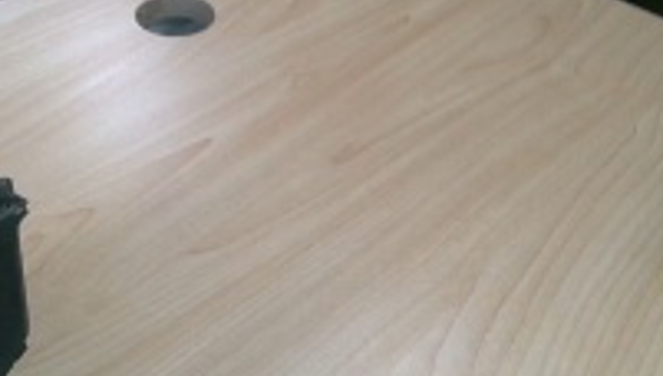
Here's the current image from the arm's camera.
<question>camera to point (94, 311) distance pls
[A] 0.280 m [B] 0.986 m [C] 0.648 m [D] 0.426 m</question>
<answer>A</answer>
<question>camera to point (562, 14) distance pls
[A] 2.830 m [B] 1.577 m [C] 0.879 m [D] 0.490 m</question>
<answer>D</answer>
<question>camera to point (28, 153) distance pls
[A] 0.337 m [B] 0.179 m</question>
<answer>A</answer>
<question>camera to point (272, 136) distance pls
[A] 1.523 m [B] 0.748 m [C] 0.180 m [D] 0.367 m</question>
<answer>D</answer>
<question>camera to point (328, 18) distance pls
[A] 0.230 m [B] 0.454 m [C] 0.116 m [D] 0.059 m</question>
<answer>B</answer>
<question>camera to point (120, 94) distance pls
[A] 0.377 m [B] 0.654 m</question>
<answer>A</answer>
